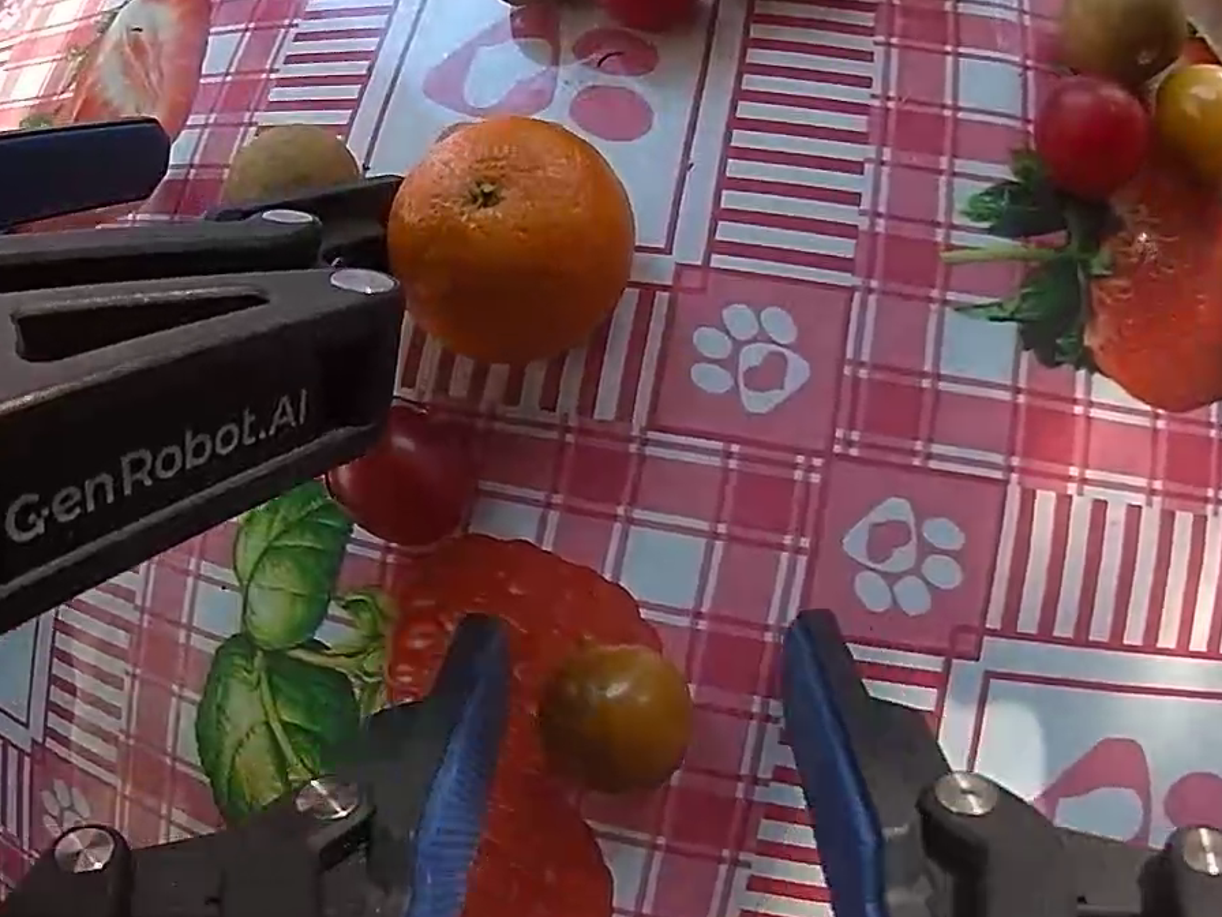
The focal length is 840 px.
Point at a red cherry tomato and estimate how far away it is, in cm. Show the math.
Position in the image: (405, 471)
Opposite edges: (370, 532), (462, 427)
Size in pixels = √((462 - 370)² + (532 - 427)²) = 140 px
True size ≈ 2.2 cm
Distance from the camera = focal length × true size / size in pixels = 840 × 2.2 / 140 = 13.2 cm
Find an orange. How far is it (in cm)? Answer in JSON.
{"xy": [510, 239], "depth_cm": 11.5}
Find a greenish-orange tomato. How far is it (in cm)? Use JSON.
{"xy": [615, 712], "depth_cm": 11.2}
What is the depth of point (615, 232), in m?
0.123
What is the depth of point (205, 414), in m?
0.072
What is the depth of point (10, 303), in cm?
6.0
